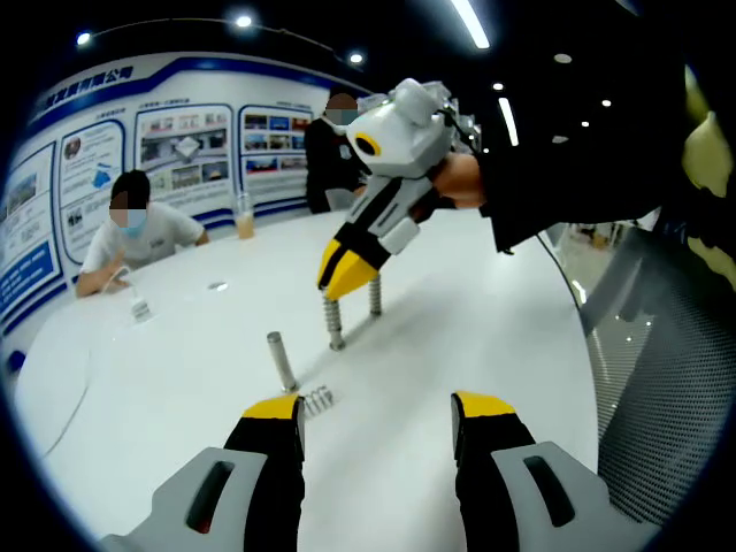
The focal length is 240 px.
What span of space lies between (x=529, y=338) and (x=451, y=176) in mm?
201

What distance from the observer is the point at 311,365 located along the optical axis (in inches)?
8.86

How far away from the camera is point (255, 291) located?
15.29 inches

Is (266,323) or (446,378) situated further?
(266,323)

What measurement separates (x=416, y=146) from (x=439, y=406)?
8.11 inches

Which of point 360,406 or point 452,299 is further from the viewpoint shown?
point 452,299

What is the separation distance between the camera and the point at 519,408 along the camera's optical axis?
0.155 meters

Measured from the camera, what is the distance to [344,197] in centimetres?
143.4

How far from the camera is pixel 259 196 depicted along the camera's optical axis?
2.136 m

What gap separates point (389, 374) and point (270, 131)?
8.670 feet

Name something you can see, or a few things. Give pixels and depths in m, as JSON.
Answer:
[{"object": "loose spring", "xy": [316, 399], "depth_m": 0.184}]

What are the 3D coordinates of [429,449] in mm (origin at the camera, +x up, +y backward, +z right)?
(-115, -137, 39)

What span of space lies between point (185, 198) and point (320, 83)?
209.6cm

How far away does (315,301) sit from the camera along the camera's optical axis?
348 millimetres

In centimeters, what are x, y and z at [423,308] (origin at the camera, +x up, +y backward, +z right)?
(-3.5, -32.1, 6.8)

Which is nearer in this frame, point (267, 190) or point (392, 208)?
point (392, 208)

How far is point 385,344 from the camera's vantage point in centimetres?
25.3

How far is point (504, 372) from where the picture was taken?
0.650 ft
